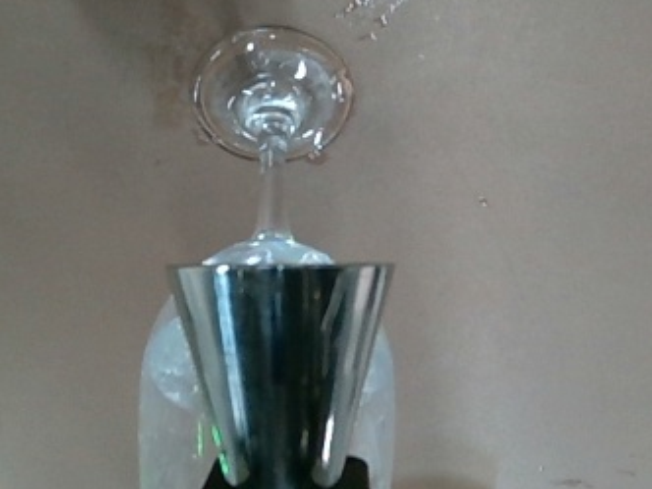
How far is pixel (128,26) from me, looking through this camera? -> about 11.8 inches
How much farther than pixel (328,458) is pixel (8,179) from the camera? -> about 8.9 inches
Pixel (65,460) is how far from the camera? -> about 22.5 inches
What's the depth to pixel (36,42)? -> about 11.9 inches
the depth at pixel (576,213)? -> about 15.2 inches
Kindly provide the distance between pixel (8,179) and pixel (36,42). -> about 3.2 inches
What's the camera depth reading for pixel (562,220)? -> about 15.4 inches
What distance separates pixel (65,460) from pixel (576,213)? -> about 16.2 inches
